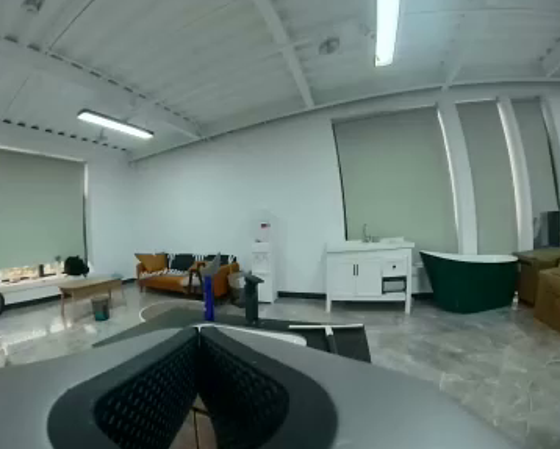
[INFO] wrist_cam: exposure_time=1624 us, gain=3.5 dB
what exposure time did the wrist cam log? The wrist cam logged an exposure time of 1624 us.
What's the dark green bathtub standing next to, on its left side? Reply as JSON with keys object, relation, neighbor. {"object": "dark green bathtub", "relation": "next to", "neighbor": "white sink cabinet"}
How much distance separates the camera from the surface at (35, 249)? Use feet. Looks like 7.4ft.
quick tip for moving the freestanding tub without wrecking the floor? Lift with two people, don't drag.
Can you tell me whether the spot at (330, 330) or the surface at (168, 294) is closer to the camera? It's the spot at (330, 330).
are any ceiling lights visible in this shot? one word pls Yes
